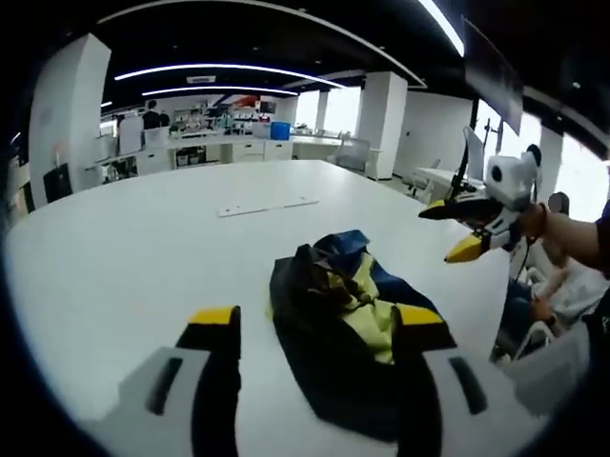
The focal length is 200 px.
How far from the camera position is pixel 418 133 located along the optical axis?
166.43 inches

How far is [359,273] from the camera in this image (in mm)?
273

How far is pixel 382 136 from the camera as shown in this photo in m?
3.921

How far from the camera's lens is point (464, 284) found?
1.059 ft

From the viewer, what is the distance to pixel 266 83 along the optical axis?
18.350 feet

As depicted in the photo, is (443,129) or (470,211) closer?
(470,211)

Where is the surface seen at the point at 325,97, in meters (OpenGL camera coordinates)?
(0.387, 4.167, -5.702)

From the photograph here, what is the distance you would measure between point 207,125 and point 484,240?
20.494ft

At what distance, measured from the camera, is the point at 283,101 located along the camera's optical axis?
239.92 inches

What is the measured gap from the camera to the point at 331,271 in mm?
257

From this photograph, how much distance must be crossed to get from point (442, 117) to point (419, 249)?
196.54 inches

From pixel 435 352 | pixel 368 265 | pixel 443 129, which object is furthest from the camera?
pixel 443 129

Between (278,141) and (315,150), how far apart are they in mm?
885

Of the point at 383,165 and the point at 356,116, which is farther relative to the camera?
the point at 356,116

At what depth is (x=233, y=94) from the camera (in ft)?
17.296

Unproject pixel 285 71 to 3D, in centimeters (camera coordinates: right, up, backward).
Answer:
(-74.8, 402.1, -417.4)

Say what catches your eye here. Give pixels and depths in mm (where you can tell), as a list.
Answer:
- white table (124, 257)
- crumpled garment (347, 318): 205 mm
- thin pale strip (264, 207): 529 mm

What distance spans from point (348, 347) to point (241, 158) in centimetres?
240.7
